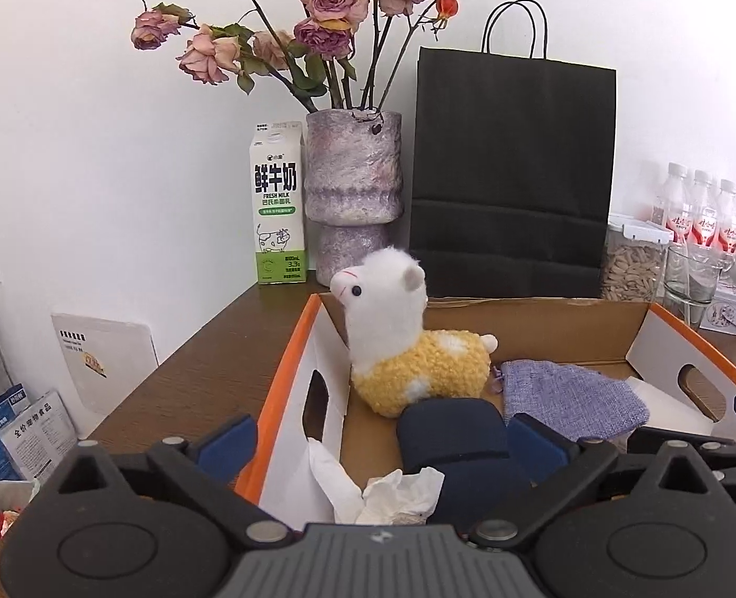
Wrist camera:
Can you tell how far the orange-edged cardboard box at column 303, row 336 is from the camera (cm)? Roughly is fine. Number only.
26

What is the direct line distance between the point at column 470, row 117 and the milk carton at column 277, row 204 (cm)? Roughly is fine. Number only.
28

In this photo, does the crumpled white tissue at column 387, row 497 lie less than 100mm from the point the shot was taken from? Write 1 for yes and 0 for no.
0

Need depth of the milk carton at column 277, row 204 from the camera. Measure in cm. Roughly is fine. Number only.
52

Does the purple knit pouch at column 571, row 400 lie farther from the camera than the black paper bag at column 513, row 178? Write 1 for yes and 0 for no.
0

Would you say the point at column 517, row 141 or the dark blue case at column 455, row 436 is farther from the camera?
point at column 517, row 141

